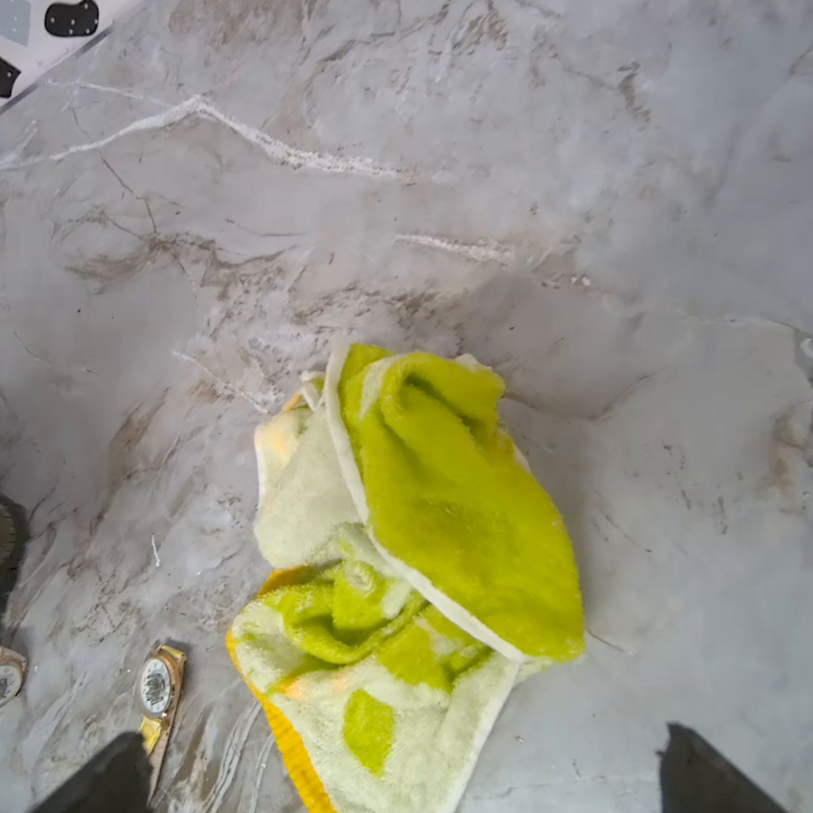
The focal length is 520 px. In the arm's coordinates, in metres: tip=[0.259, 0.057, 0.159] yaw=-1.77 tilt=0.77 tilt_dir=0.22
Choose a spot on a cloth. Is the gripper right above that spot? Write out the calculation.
Cloth: at (416, 603)
Going straight down, the gripper lands at: (527, 667)
Offset right in the image ~ -0.044 m
Offset up in the image ~ 0.024 m
Image right, in the arm's axes = (cos(yaw), sin(yaw)) = (cos(-1.77), sin(-1.77)) = (-0.198, -0.980)
Image up, in the arm's axes = (-sin(yaw), cos(yaw)) = (0.980, -0.198)
Move = offset right * image right + offset up * image up = -0.044 * (-0.198, -0.980) + 0.024 * (0.980, -0.198) = (0.032, 0.038) m
New position = tip + move = (0.259, 0.057) + (0.032, 0.038) = (0.291, 0.095) m
Length of the move = sqrt(0.032**2 + 0.038**2) = 0.050 m
Lined up (within 0.02 m)? 0.050 >= 0.02, so no
